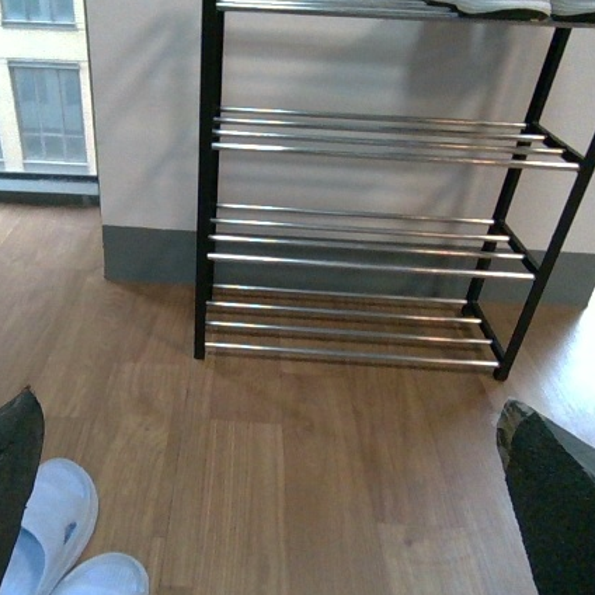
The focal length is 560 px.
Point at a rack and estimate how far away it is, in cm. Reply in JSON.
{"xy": [251, 317], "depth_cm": 100.3}
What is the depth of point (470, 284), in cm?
103.8
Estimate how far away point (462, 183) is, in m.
0.957
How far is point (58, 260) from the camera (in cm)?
121.7
